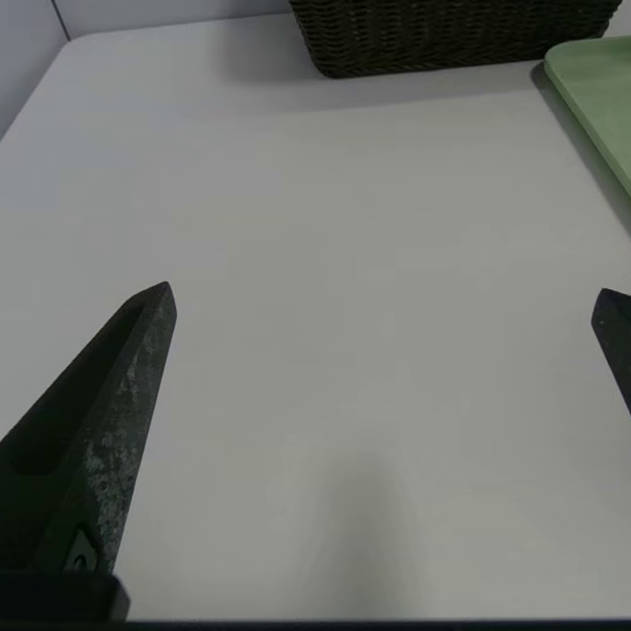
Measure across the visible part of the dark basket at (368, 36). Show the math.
True size ≈ 21.9 cm
Edges: (304, 38), (580, 38)
Size in the image = 580 − 304 = 276 px
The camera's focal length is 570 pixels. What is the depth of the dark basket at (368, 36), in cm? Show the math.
Distance = focal length × true size / size in the image = 570 × 21.9 / 276 = 45.2 cm
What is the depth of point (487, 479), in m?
0.220
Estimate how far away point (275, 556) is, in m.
0.206
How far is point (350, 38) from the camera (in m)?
0.425
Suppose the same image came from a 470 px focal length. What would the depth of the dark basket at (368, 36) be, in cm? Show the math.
Distance = focal length × true size / size in the image = 470 × 21.9 / 276 = 37.3 cm
